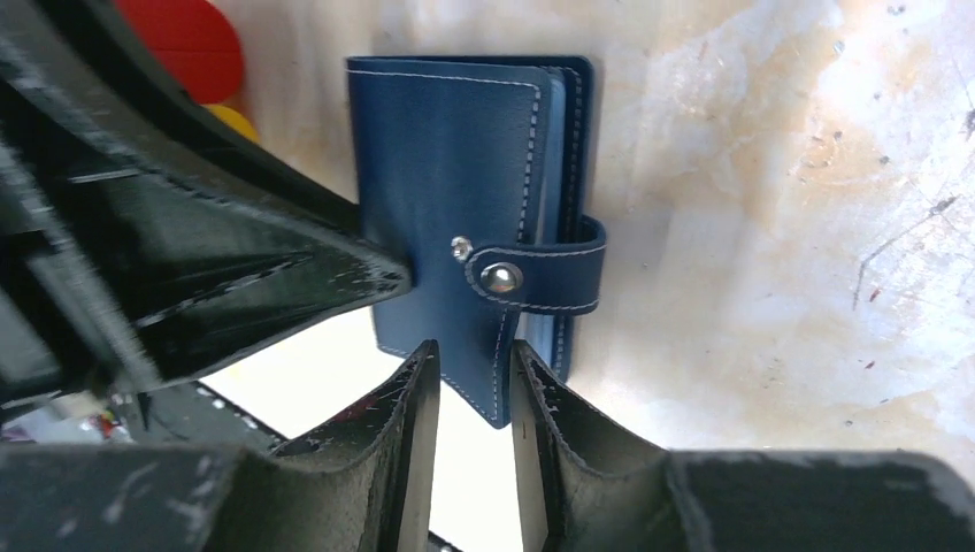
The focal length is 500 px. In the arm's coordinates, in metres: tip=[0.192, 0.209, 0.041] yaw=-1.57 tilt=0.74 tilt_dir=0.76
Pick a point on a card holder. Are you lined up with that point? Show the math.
Card holder: at (471, 123)
Spot straight below the gripper: (484, 340)
Offset right in the image ≈ -0.003 m
Offset up in the image ≈ 0.064 m
Image right, in the arm's axes = (cos(yaw), sin(yaw)) = (cos(-1.57), sin(-1.57)) = (0.001, -1.000)
Image up, in the arm's axes = (-sin(yaw), cos(yaw)) = (1.000, 0.001)
Move = offset right * image right + offset up * image up = -0.003 * (0.001, -1.000) + 0.064 * (1.000, 0.001) = (0.064, 0.003) m
New position = tip + move = (0.192, 0.209) + (0.064, 0.003) = (0.256, 0.212) m
Distance to move = sqrt(0.064^2 + 0.003^2) = 0.064 m
Lined up (within 0.02 m)? 0.064 >= 0.02, so no
